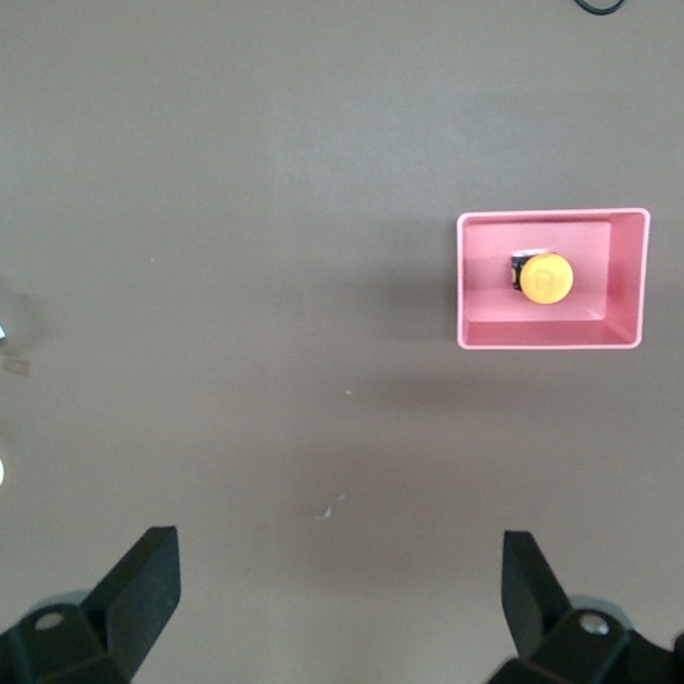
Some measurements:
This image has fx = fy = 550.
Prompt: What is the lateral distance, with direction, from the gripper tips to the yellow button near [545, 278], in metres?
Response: 0.138 to the right

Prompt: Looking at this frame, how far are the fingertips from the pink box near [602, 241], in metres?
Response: 0.412

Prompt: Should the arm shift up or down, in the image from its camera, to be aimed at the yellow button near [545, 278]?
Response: up

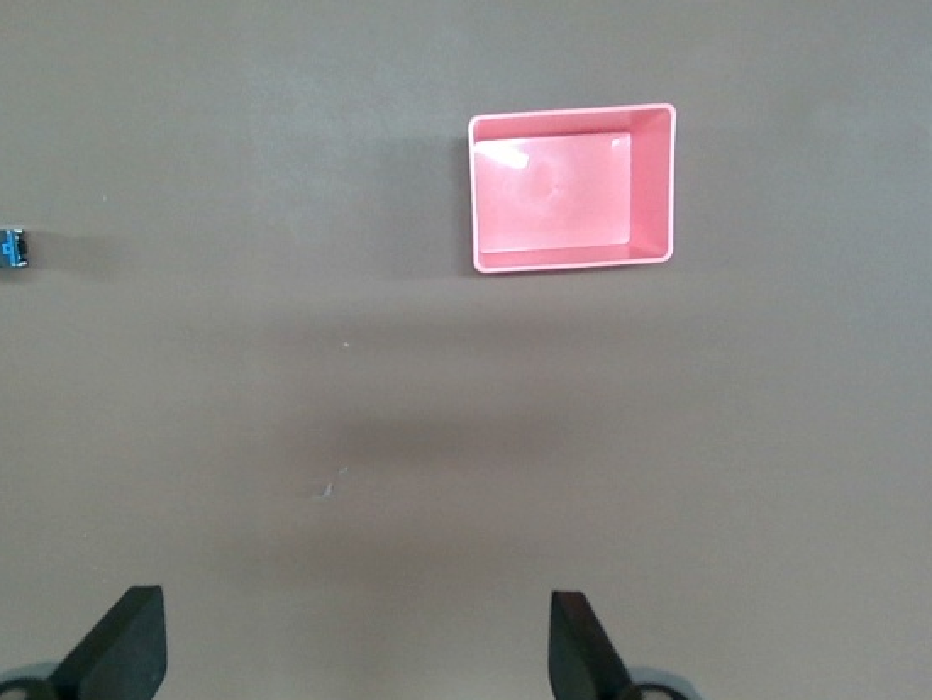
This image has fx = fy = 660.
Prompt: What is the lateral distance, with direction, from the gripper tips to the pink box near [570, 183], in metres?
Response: 0.146 to the right

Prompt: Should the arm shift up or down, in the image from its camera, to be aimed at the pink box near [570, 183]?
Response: up

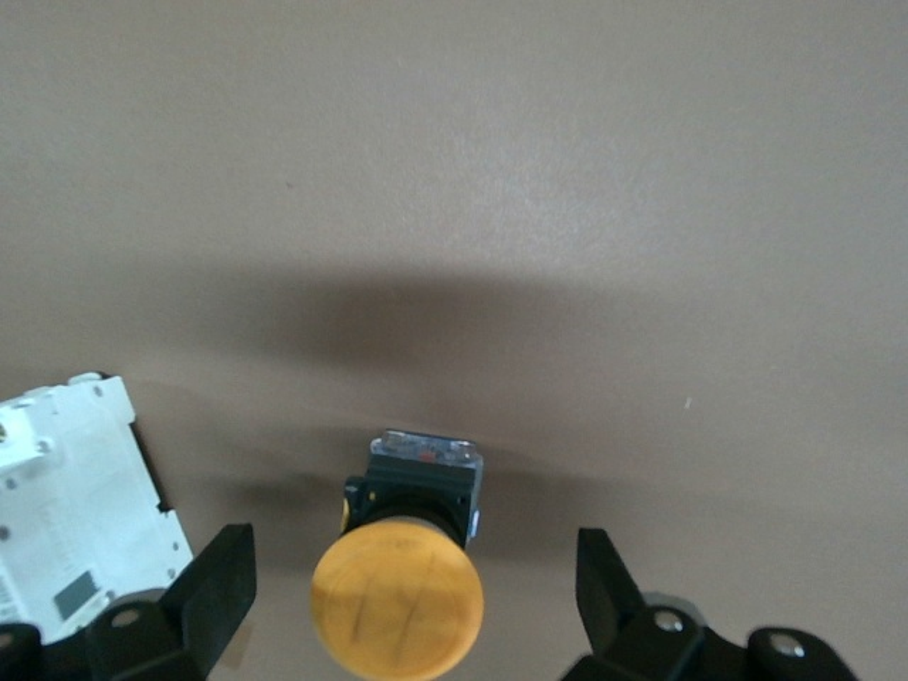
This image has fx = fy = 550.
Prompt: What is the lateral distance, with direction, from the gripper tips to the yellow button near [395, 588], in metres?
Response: 0.003 to the left

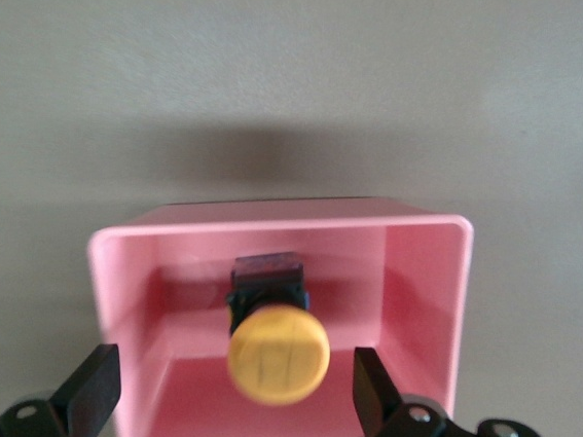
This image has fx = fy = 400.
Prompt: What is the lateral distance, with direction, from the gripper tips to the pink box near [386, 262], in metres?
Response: 0.080 to the right

